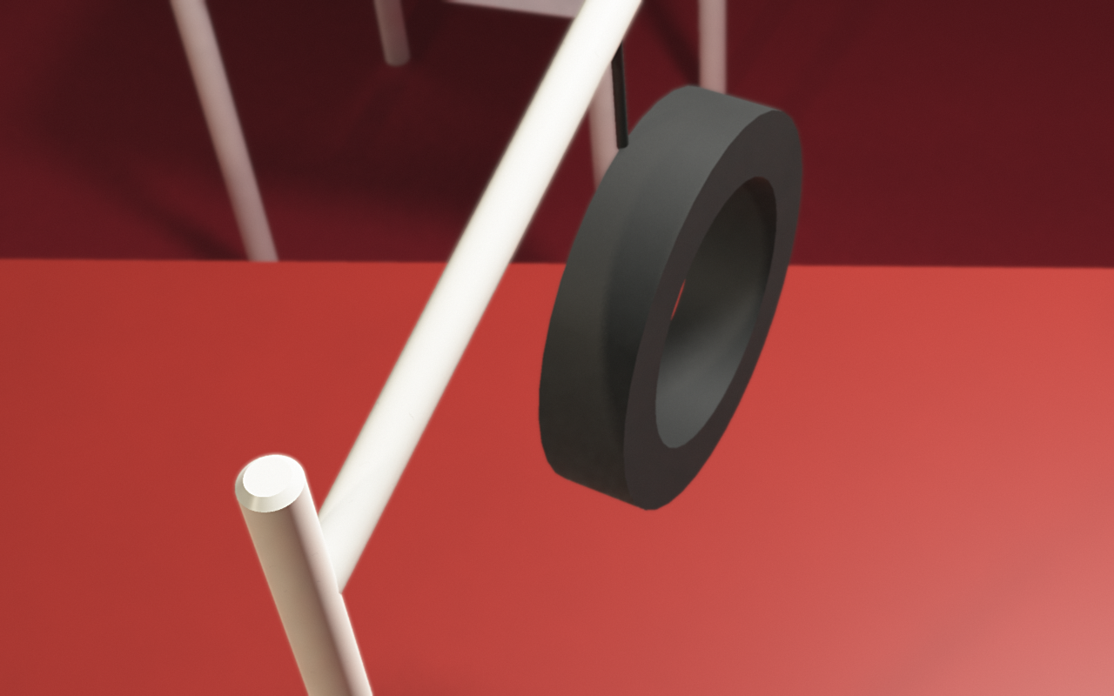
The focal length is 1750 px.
Okay, the point at (572, 237) versus the point at (616, 204): which one's closer to the camera? Answer: the point at (616, 204)
Can you estimate how far the point at (572, 237) is from the point at (176, 39)? Answer: roughly 0.60m
Which is farther away in this picture, the point at (924, 157) or the point at (635, 427)? Answer: the point at (924, 157)
3m — is the point at (432, 5) closer than that to the camera? (Y/N) Answer: Y
Need depth of the point at (556, 150) from the camera. Answer: roughly 0.38m
Find the depth of the point at (176, 39). Answer: roughly 2.11m
Using depth, how far is the point at (432, 5) from the point at (924, 157)? Answer: roughly 0.63m
